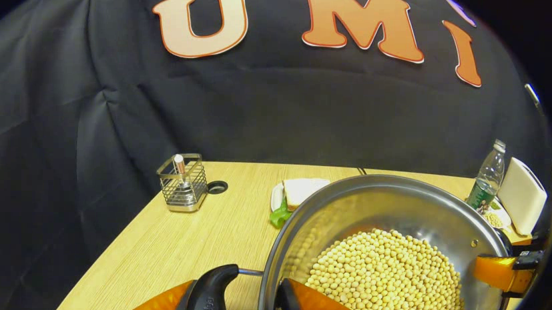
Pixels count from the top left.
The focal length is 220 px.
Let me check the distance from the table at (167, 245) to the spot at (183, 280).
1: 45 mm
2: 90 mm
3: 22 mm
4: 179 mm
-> 2
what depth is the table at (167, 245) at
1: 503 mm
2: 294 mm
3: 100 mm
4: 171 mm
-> 2
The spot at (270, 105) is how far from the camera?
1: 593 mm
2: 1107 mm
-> 1
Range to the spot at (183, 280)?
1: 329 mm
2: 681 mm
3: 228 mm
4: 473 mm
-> 3
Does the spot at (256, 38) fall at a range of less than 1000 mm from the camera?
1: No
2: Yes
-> 2
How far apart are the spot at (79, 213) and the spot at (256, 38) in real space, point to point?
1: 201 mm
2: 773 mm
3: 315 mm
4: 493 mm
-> 2
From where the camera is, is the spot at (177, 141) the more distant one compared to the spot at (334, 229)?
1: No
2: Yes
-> 2
